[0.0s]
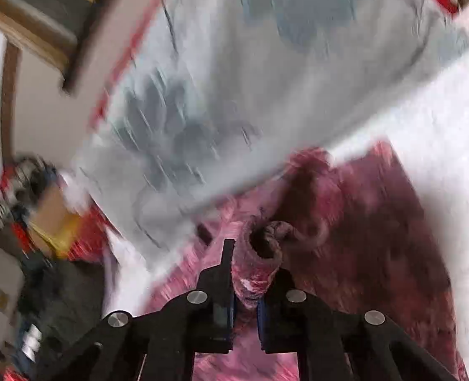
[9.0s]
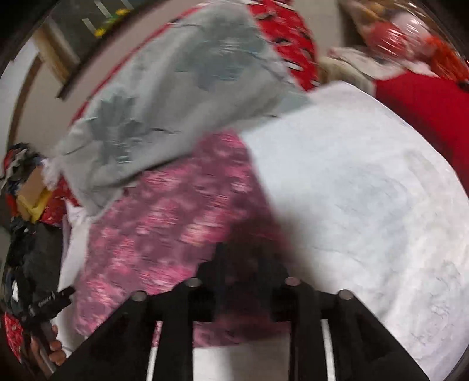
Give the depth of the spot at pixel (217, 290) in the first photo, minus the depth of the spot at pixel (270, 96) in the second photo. -178 mm.
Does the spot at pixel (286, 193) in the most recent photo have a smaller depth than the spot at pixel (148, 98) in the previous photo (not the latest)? Yes.
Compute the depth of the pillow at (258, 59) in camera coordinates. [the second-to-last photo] About 227 mm.
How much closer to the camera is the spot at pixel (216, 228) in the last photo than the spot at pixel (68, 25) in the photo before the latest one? 392 mm.
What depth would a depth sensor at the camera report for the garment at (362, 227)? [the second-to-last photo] About 165 mm.
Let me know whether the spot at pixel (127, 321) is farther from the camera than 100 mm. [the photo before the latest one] No.
